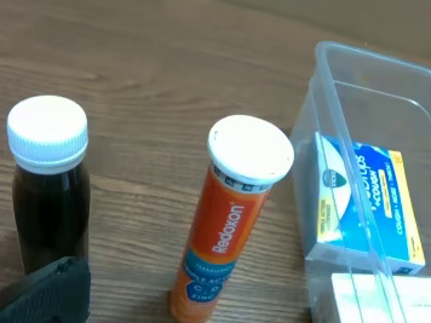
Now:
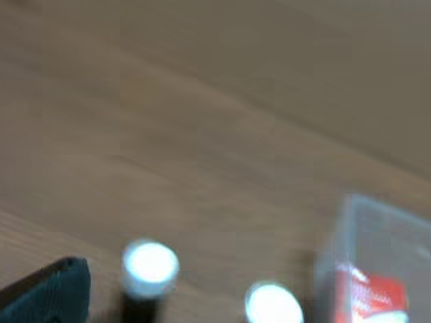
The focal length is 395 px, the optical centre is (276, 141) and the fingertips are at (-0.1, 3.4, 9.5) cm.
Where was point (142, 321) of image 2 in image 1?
[53, 205]
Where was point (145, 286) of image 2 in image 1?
[44, 151]
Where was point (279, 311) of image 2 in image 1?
[257, 139]
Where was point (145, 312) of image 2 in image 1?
[57, 197]
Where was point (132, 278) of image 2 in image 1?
[22, 142]
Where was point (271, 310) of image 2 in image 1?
[247, 140]
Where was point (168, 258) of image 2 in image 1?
[77, 113]
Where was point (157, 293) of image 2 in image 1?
[66, 164]
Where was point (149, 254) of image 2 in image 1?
[41, 107]
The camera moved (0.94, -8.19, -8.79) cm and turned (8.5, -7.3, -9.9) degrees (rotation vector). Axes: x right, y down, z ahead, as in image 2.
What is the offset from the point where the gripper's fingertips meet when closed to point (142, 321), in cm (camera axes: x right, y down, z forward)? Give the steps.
Same point in image 1: (53, 205)
Lens distortion: small
Without the rotation = (53, 205) rotated by (-8.5, 7.3, 9.9) degrees = (98, 226)
Shift in y = 226 - 321 = -95 px
Pixels from centre = 226 - 141 = 85 px
Depth = (focal length * move down - pixels from centre * move ahead) / shift = (395 * (-8.19) - 85 * (-8.79)) / (-95) = (-3235.05 - (-747.15)) / (-95) = -2487.9 / (-95) = 26.2 cm
Right of the camera = (x - centre x) * depth / focal length = (142 - 276) * 26.2 / 395 = -8.9 cm
Down from the camera = (y - centre y) * depth / focal length = (321 - 141) * 26.2 / 395 = 11.9 cm
Offset = (right, down, depth) - fingertips = (-8.9, 11.9, 26.2) - (-0.1, 3.4, 9.5) = (-8.8, 8.5, 16.7) cm
Would closing now pinch that exact spot? no
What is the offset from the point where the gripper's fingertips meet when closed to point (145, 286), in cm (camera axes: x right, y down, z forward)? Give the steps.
Same point in image 1: (44, 151)
Lens distortion: small
Without the rotation = (44, 151) rotated by (-8.5, 7.3, 9.9) degrees = (102, 174)
Shift in y = 174 - 286 = -112 px
Pixels from centre = 174 - 141 = 33 px
Depth = (focal length * move down - pixels from centre * move ahead) / shift = (395 * (-8.19) - 33 * (-8.79)) / (-112) = (-3235.05 - (-290.07)) / (-112) = -2944.98 / (-112) = 26.3 cm
Right of the camera = (x - centre x) * depth / focal length = (145 - 276) * 26.3 / 395 = -8.7 cm
Down from the camera = (y - centre y) * depth / focal length = (286 - 141) * 26.3 / 395 = 9.7 cm
Offset = (right, down, depth) - fingertips = (-8.7, 9.7, 26.3) - (-0.1, 3.4, 9.5) = (-8.6, 6.3, 16.8) cm
Would closing now pinch that exact spot? no
